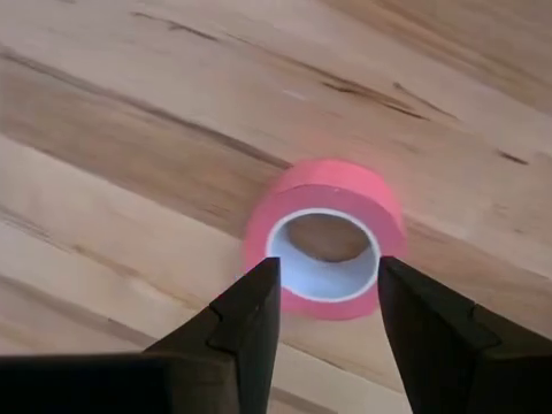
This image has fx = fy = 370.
Operator: What's the depth of the pink tape roll at (324,239) in this frame?
Robot: 161 mm
Operator: Any idea how far pixel (437,70) is from the pink tape roll at (324,239)?
Robot: 79 mm
Operator: Which is farther from the spot the photo was taken from, pixel (437,70) or pixel (335,301)?
Robot: pixel (335,301)
Operator: Depth order question: does pixel (383,374) come after pixel (483,240) going away from the camera? Yes or no?
Robot: yes
Operator: Guess how far pixel (393,342) is from the lens.
Robot: 90 mm
